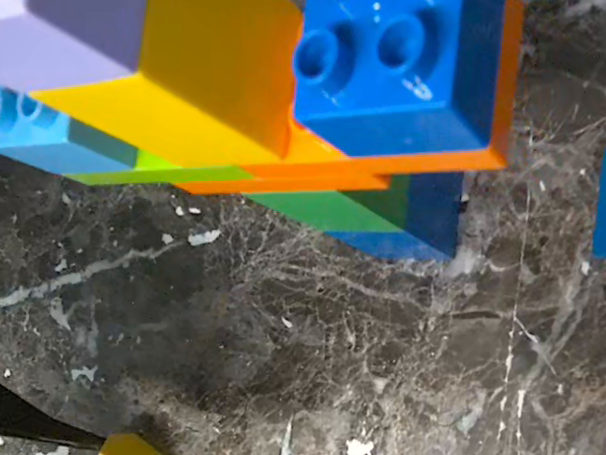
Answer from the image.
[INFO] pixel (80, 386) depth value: 32.5 centimeters
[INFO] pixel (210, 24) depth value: 12.9 centimeters
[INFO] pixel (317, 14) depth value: 12.1 centimeters
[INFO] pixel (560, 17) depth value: 21.8 centimeters
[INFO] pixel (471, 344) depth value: 21.0 centimeters
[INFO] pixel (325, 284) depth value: 25.2 centimeters
